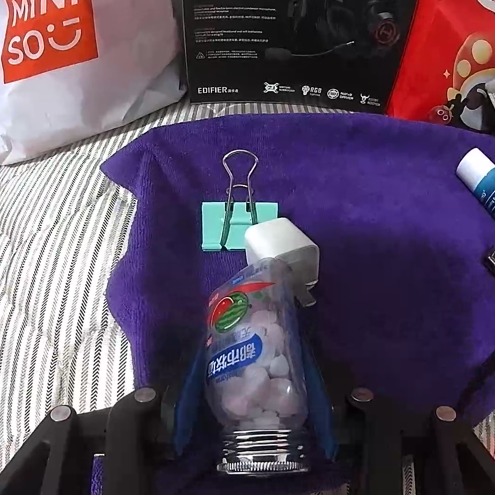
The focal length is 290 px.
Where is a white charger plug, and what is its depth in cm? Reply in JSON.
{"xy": [282, 252], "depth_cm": 12.7}
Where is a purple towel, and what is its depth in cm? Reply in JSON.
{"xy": [388, 241], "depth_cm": 16.8}
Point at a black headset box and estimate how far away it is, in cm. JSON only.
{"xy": [294, 20], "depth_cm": 18.1}
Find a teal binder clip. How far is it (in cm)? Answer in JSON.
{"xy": [240, 222], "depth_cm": 15.3}
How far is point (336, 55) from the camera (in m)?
0.21
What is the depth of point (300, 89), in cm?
24.4
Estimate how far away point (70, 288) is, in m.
0.15
